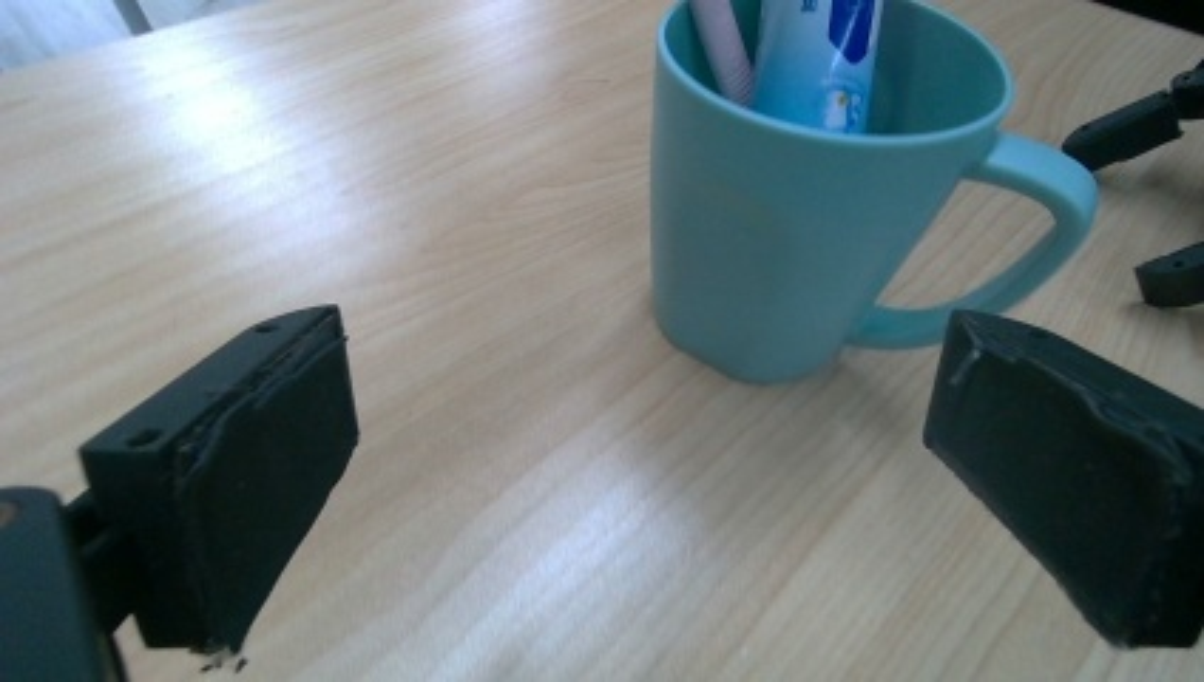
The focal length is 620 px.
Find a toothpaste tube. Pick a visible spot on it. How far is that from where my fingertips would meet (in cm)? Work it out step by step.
Where the fingertips would meet: pixel (657, 352), depth ≈ 11.2 cm
Toothpaste tube: pixel (816, 49), depth ≈ 15.4 cm
Ahead = object depth - fingertip depth = 15.4 - 11.2 = 4.2 cm
Right of the fingertips ≈ 4.4 cm
Down from the fingertips ≈ -7.5 cm
Distance = √(ahead² + right² + down²) = √(4.2² + 4.4² + (-7.5)²) = 9.7 cm
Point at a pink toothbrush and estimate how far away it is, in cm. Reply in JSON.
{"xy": [734, 72], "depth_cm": 18.2}
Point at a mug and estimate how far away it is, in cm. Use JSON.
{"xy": [796, 206], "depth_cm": 14.7}
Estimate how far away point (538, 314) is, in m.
0.231
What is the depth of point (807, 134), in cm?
13.1
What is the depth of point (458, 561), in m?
0.173
